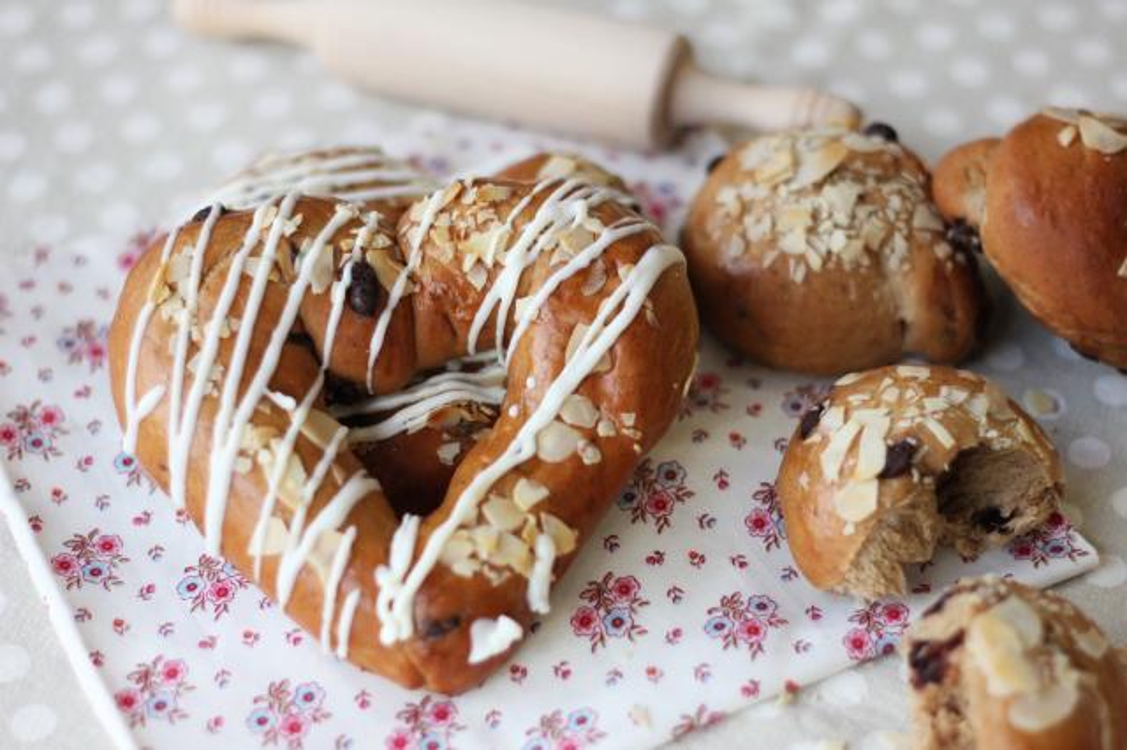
- the round bread bun at (828, 254), width
- 8.2 cm
- Out of the white chocolate drizzle at (525, 435) and the rolling pin handle at (752, 104), which is closer in?
- the white chocolate drizzle
- Figure out the length of the rolling pin handle at (752, 104).
- 5.7 cm
